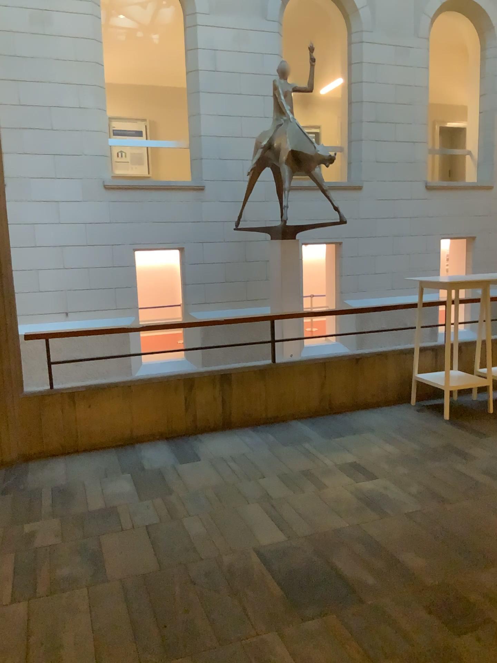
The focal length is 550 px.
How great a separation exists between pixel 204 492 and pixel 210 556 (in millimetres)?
730

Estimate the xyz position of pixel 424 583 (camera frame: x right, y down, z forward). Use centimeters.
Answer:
(79, 116, 246)

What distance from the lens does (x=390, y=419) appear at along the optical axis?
471cm

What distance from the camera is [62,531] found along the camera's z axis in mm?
3010

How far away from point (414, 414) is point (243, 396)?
151 cm

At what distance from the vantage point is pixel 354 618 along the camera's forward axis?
2.25 meters

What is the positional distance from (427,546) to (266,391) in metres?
2.22

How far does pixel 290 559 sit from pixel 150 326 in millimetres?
2370

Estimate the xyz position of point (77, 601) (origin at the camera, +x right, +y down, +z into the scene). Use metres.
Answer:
(-0.74, 1.21, 2.41)

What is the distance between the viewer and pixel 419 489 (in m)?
3.36

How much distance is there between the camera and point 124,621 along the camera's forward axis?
89.6 inches

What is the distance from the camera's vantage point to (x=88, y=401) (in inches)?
167

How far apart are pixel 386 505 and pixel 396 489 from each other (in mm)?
225

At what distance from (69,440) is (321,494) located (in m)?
2.01

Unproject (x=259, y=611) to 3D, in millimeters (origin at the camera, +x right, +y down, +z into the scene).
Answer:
(48, 1210, 2320)

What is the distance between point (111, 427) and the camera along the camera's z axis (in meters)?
4.32

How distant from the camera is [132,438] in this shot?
14.4 feet

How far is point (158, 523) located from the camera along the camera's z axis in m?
3.06
